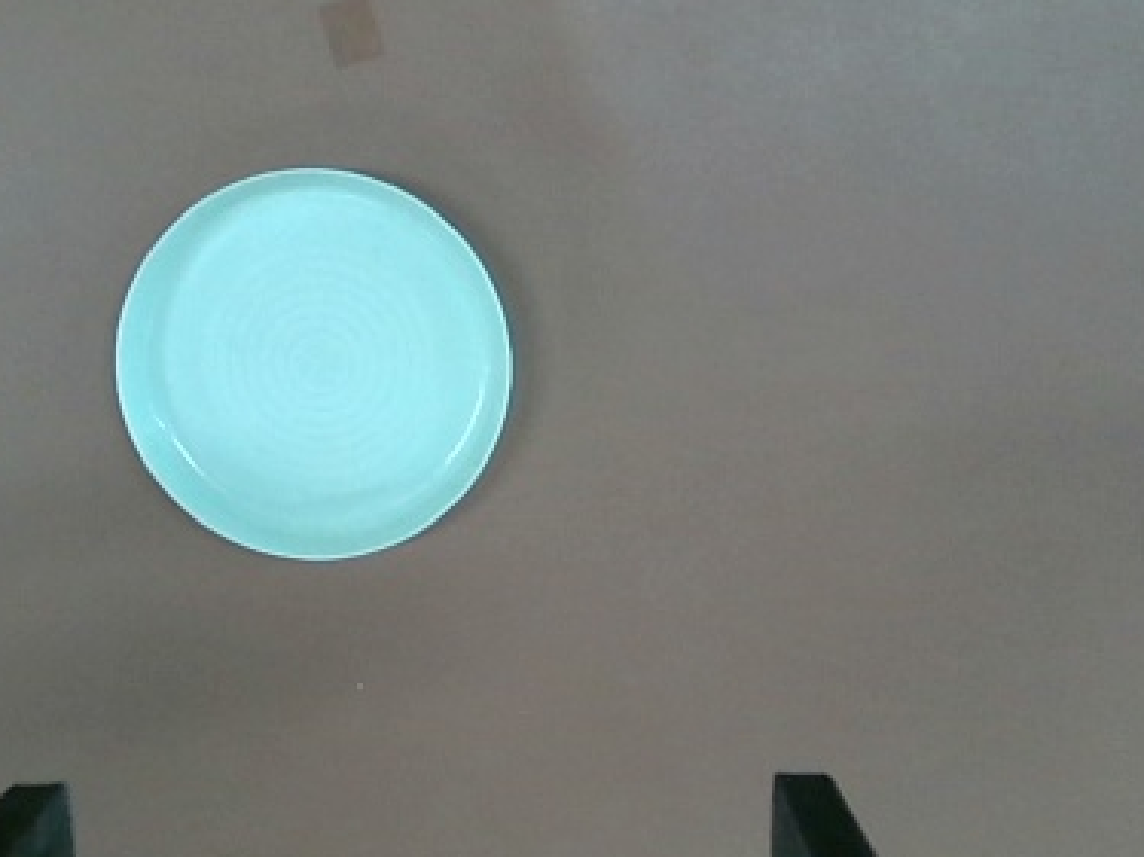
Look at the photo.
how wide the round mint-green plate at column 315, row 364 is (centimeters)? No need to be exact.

19 cm

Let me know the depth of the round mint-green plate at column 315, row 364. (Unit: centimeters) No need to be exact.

56 cm

